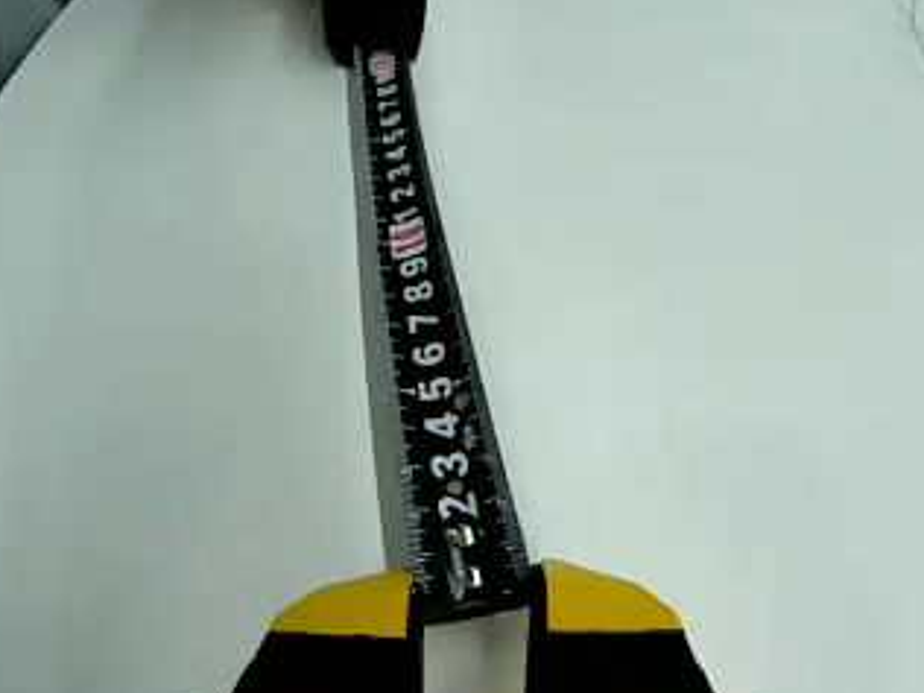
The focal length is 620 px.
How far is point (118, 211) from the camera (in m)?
0.193
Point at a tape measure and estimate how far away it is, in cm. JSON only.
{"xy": [466, 557], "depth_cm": 11.8}
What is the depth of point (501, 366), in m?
0.165
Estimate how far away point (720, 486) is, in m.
0.145
